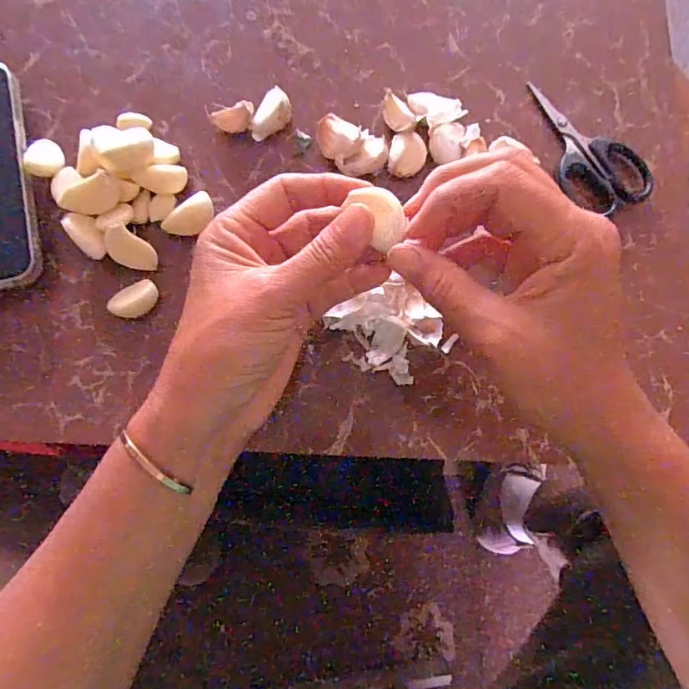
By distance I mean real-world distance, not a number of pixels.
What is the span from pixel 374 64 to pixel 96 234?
22.4 centimetres

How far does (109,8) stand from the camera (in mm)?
337

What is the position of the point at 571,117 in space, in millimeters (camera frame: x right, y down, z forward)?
(162, -162, 347)

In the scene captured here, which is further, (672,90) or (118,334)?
(672,90)

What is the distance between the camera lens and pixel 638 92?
358mm

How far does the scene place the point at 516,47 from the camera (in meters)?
0.356

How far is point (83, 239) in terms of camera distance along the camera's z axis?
282mm

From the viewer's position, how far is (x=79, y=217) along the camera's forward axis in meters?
0.283

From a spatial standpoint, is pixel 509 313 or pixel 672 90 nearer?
pixel 509 313

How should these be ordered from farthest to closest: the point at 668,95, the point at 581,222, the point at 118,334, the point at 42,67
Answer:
the point at 668,95 → the point at 42,67 → the point at 118,334 → the point at 581,222

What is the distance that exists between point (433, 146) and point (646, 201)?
0.153 m

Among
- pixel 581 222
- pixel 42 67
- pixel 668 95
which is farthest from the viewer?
pixel 668 95

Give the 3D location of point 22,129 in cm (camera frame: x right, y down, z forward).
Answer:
(-19.8, -13.2, 30.0)

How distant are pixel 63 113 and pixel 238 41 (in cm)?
12.7

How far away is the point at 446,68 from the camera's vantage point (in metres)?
0.350

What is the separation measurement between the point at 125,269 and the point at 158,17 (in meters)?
0.187

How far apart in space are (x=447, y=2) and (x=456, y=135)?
11.8cm

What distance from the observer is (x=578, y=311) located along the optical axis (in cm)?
20.1

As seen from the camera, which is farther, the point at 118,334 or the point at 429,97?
the point at 429,97

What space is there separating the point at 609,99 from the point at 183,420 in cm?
36.7

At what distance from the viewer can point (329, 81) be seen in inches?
13.43

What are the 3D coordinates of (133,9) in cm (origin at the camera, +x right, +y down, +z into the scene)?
(-14.7, -23.3, 33.8)

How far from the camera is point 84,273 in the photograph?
0.970 ft
